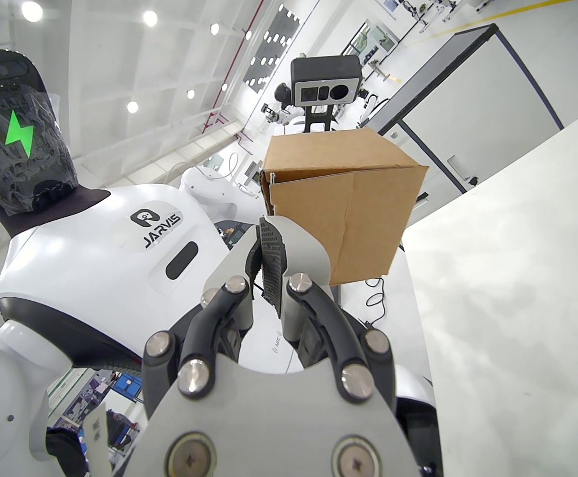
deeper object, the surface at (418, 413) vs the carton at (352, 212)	The surface at (418, 413).
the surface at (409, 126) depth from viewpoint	78.3cm.
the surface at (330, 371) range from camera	6.0cm.
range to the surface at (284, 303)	8.7cm.
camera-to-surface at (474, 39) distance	59.0cm.
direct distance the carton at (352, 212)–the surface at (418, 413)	93.5cm.
